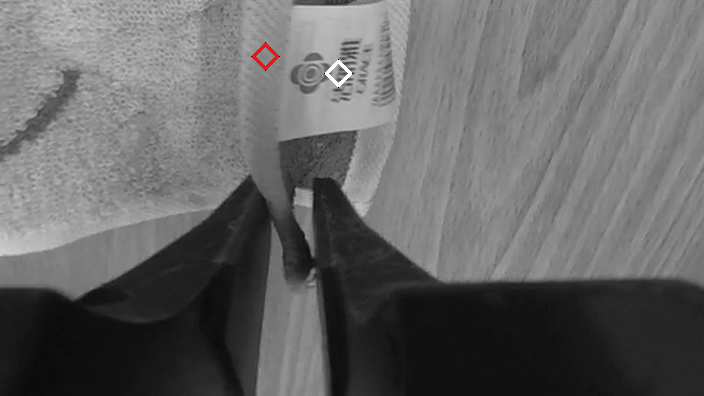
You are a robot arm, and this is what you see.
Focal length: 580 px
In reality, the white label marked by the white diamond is 3 centimetres wide.
